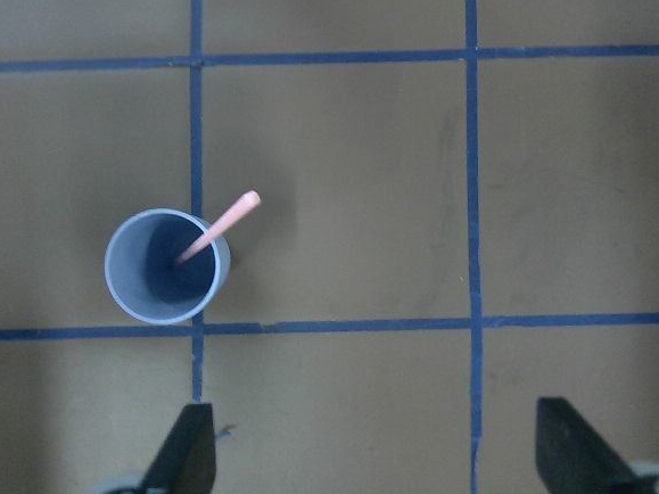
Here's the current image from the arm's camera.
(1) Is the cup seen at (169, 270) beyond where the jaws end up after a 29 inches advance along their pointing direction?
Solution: no
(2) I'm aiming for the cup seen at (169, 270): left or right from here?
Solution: Going by the photo, left.
